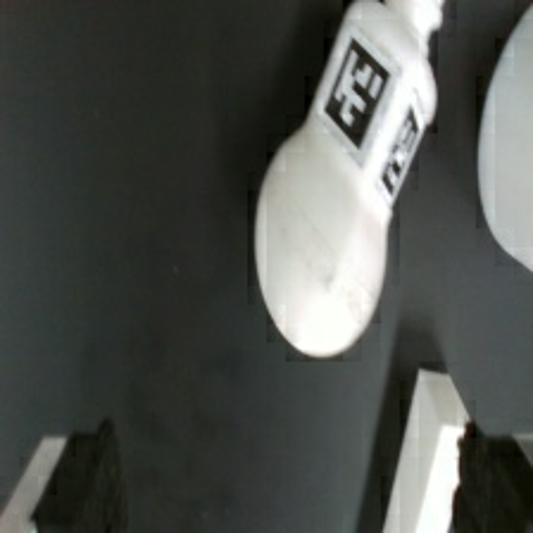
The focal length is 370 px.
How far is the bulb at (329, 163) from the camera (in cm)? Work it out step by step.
Physical span ≈ 5.5 cm
Edges: (280, 148), (400, 185)
Apparent span = √((400 - 280)² + (185 - 148)²) = 126 px
Distance from the camera = focal length · physical span / apparent span = 370 · 5.5 / 126 = 16.2 cm
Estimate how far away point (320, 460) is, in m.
0.25
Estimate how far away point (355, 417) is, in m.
0.25
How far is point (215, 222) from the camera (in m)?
0.21
